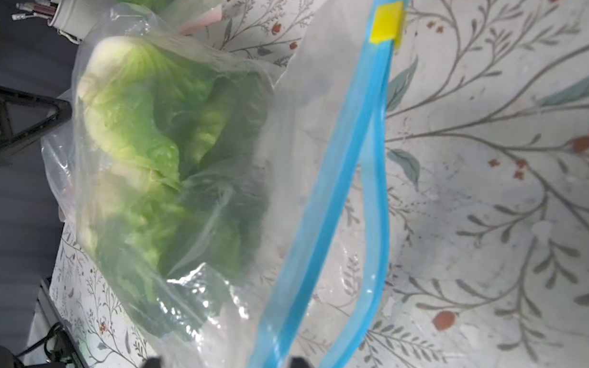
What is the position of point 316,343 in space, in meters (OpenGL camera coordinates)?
(0.012, -0.095, -0.210)

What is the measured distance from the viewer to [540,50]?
176 millimetres

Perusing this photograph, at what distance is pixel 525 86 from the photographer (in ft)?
0.578

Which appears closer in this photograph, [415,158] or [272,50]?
[415,158]

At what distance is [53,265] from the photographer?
609 mm

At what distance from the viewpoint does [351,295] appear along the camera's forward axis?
204 mm

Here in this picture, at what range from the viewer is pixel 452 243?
0.180 m

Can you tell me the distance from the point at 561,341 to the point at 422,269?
5.4cm

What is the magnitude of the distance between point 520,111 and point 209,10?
0.318 meters

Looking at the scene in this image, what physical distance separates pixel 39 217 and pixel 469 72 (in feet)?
2.430

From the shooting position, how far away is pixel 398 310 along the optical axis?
187mm

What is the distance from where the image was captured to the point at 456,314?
17.2 centimetres

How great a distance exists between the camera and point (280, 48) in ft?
0.922

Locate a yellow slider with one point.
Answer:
(386, 24)

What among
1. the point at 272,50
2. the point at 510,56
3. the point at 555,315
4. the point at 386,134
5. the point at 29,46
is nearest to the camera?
the point at 555,315

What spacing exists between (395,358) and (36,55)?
75.3 centimetres

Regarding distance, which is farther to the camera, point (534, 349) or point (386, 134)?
point (386, 134)

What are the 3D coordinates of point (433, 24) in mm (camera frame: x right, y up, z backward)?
(76, 85, -208)
